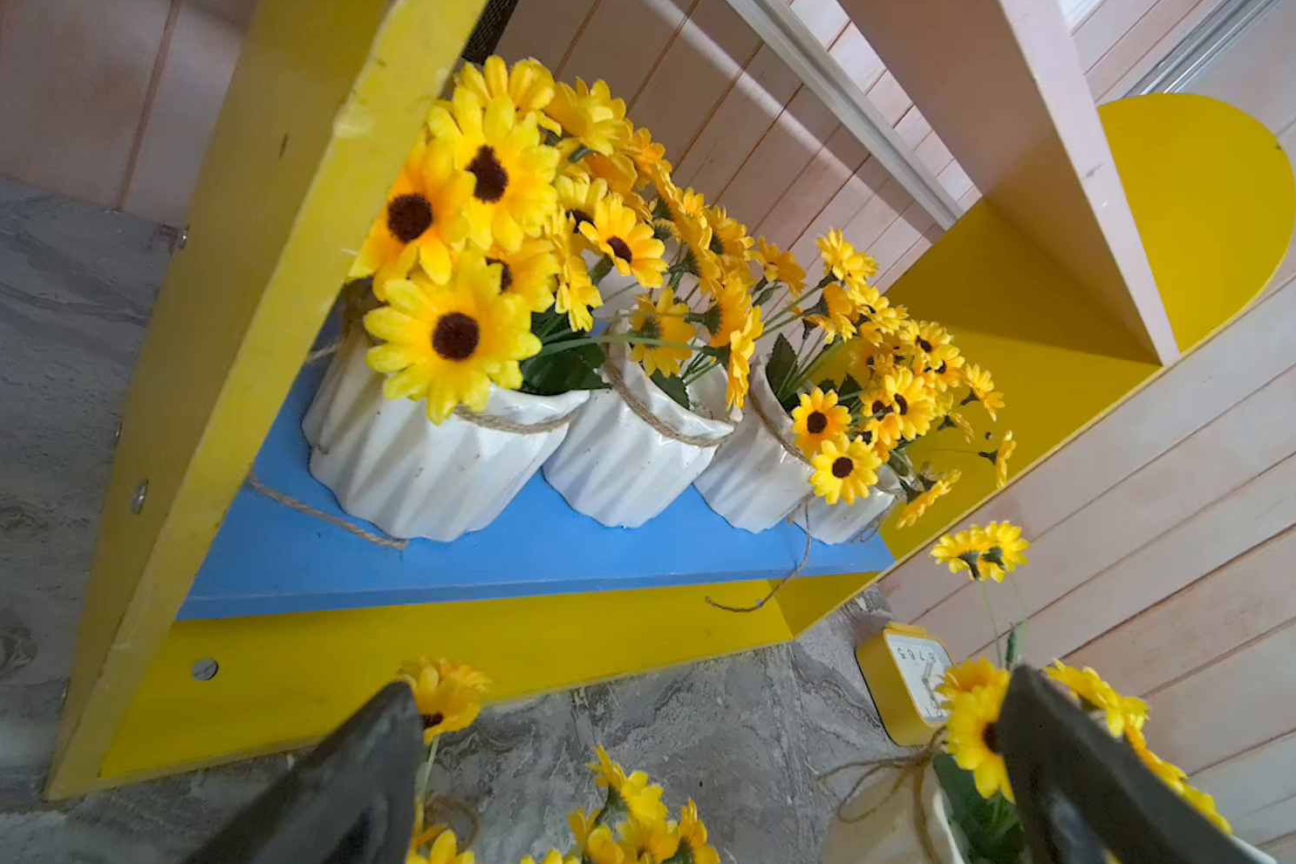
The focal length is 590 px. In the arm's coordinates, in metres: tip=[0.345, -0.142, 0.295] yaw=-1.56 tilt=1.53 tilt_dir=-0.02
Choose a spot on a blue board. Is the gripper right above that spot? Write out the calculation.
Blue board: pixel (285, 561)
Where the gripper would land: below the picture
Gap right in the picture ~ -0.076 m
Gap up in the picture ~ 0.083 m
Picture right, in the arm's axes = (cos(yaw), sin(yaw)) = (cos(-1.56), sin(-1.56)) = (0.011, -1.000)
Picture up, in the arm's axes = (-sin(yaw), cos(yaw)) = (1.000, 0.011)
Move = gap right * picture right + gap up * picture up = -0.076 * (0.011, -1.000) + 0.083 * (1.000, 0.011) = (0.082, 0.077) m
Target = tip + move = (0.345, -0.142) + (0.082, 0.077) = (0.427, -0.065) m
Length of the move = sqrt(0.082**2 + 0.077**2) = 0.112 m
Lined up (within 0.02 m)? 0.112 >= 0.02, so no
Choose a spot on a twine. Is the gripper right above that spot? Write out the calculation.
Twine: pixel (699, 442)
Where the gripper would land: below the picture
Gap right in the picture ~ 0.047 m
Gap up in the picture ~ 0.174 m
Picture right, in the arm's axes = (cos(yaw), sin(yaw)) = (cos(-1.56), sin(-1.56)) = (0.011, -1.000)
Picture up, in the arm's axes = (-sin(yaw), cos(yaw)) = (1.000, 0.011)
Move = gap right * picture right + gap up * picture up = 0.047 * (0.011, -1.000) + 0.174 * (1.000, 0.011) = (0.175, -0.045) m
Target = tip + move = (0.345, -0.142) + (0.175, -0.045) = (0.520, -0.187) m
Length of the move = sqrt(0.175**2 + (-0.045)**2) = 0.181 m
Lined up (within 0.02 m)? 0.181 >= 0.02, so no
